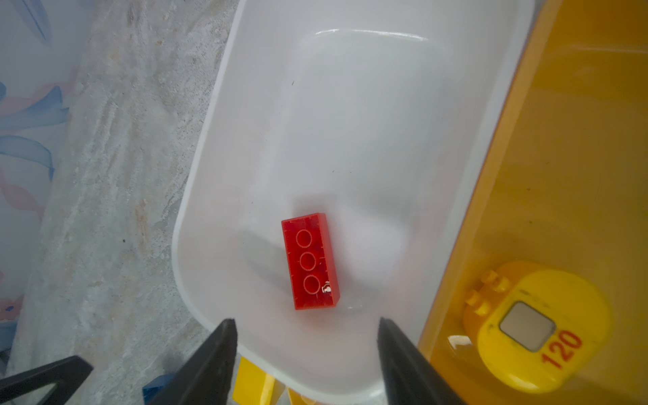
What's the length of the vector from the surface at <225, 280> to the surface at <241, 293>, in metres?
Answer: 0.016 m
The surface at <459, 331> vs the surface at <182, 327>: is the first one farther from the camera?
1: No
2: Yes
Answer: 1
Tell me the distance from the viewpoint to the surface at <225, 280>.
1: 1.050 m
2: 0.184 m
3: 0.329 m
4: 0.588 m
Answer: 2
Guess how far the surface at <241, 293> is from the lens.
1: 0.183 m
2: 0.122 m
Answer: 1
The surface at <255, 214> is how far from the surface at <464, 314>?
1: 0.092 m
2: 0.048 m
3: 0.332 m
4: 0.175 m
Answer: 4
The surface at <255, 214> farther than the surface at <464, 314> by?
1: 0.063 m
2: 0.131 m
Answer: 1
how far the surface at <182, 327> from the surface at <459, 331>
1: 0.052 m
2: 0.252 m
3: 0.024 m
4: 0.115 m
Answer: 2
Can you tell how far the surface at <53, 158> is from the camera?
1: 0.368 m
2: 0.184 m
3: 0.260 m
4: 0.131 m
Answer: 1
